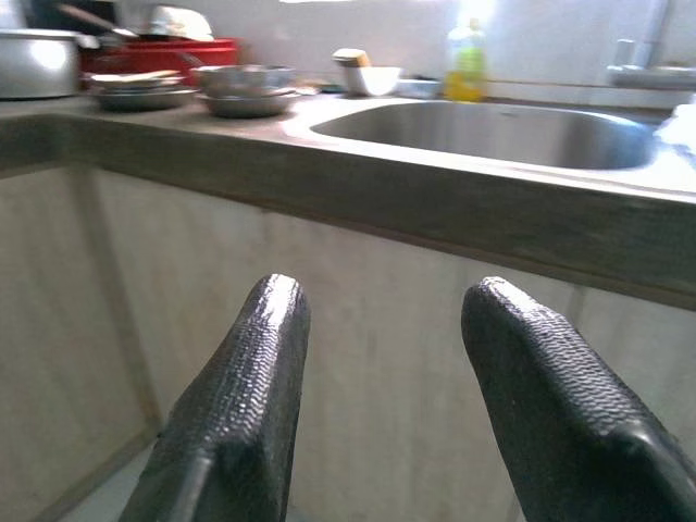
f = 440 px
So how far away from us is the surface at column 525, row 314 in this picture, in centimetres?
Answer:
8.0
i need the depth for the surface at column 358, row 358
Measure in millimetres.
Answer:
598
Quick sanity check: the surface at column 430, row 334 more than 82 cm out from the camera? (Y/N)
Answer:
N
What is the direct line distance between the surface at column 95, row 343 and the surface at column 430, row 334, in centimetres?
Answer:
73.1
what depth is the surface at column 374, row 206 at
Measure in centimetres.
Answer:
46.4
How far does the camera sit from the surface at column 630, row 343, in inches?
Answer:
15.6
